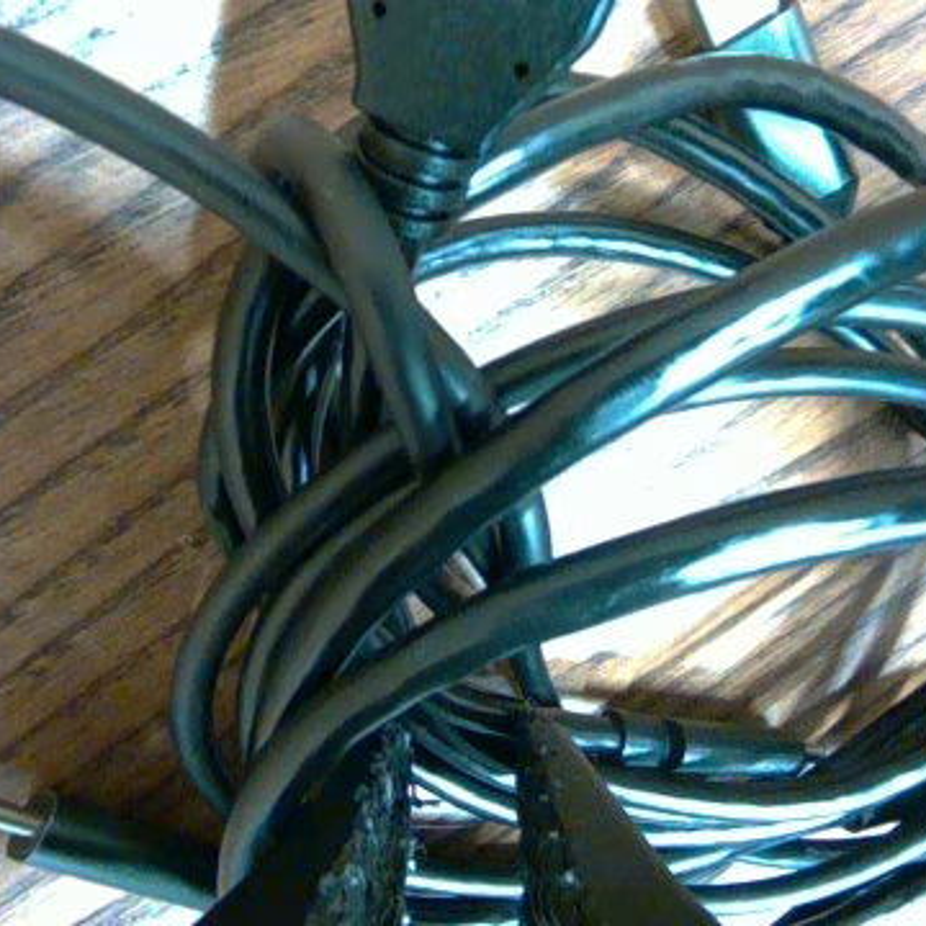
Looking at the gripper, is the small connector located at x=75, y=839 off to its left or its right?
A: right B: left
B
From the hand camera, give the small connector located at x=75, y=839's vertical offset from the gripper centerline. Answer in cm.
Down: 0.1 cm
